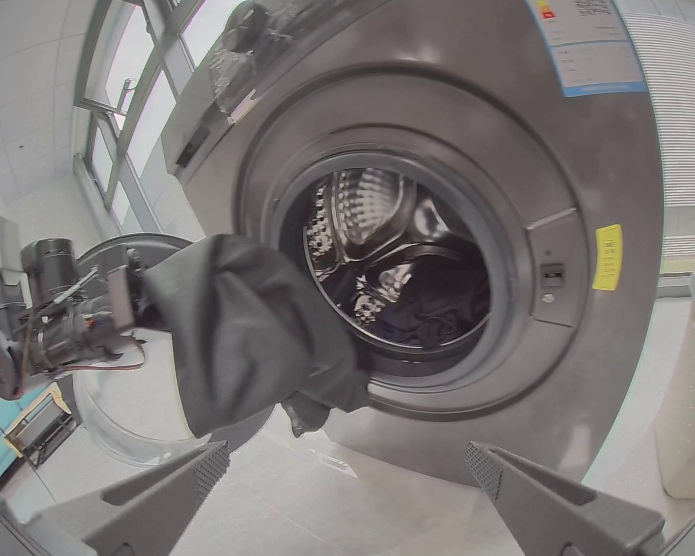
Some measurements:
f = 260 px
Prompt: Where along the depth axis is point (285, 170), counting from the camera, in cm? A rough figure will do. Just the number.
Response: 28

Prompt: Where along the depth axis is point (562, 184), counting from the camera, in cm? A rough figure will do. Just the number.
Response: 15

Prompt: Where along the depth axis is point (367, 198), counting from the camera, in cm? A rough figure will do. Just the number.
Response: 57

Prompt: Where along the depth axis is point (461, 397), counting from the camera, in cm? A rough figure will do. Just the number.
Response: 30

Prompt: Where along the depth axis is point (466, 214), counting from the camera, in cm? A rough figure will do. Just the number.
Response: 20

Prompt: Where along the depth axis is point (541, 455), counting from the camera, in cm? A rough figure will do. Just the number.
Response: 25

